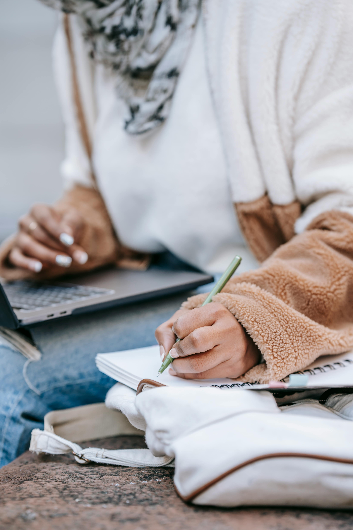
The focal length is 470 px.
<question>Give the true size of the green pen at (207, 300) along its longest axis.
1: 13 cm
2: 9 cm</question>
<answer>1: 13 cm</answer>
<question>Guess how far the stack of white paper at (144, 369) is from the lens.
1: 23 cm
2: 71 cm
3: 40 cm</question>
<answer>3: 40 cm</answer>
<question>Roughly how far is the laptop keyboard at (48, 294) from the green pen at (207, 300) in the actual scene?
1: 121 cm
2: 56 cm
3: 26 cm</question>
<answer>3: 26 cm</answer>
